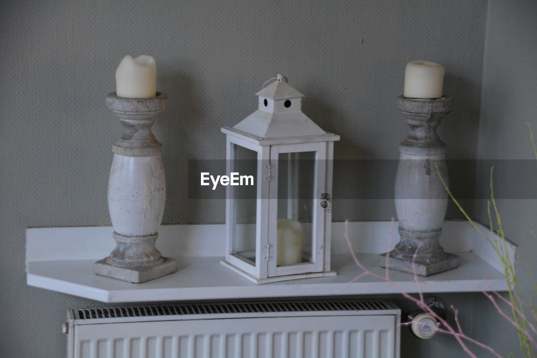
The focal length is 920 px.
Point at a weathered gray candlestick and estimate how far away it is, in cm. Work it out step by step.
Location: (137, 193)
Edge pixels: (135, 282), (137, 98)
Size in pixels = sqrt((137 - 135)^2 + (282 - 98)^2) = 184 px
Physical size: about 34.8 cm
Depth = focal length * physical size / size in pixels = 920 * 34.8 / 184 = 174.0 cm
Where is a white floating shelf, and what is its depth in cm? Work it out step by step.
Location: (233, 285)
Edge pixels: (26, 266), (511, 254)
Size in pixels = sqrt((511 - 26)^2 + (266 - 254)^2) = 485 px
Physical size: about 97.4 cm
Depth = focal length * physical size / size in pixels = 920 * 97.4 / 485 = 184.8 cm
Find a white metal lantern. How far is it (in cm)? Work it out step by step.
Location: (279, 190)
Edge pixels: (277, 280), (281, 76)
Size in pixels = sqrt((281 - 277)^2 + (280 - 76)^2) = 204 px
Physical size: about 39.2 cm
Depth = focal length * physical size / size in pixels = 920 * 39.2 / 204 = 176.8 cm
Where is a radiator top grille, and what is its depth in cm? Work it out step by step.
Location: (231, 308)
Edge pixels: (74, 313), (392, 306)
Size in pixels = sqrt((392 - 74)^2 + (313 - 306)^2) = 318 px
Physical size: about 65.1 cm
Depth = focal length * physical size / size in pixels = 920 * 65.1 / 318 = 188.3 cm
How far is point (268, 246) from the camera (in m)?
1.75
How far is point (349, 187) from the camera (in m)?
1.95
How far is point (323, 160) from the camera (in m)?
1.76
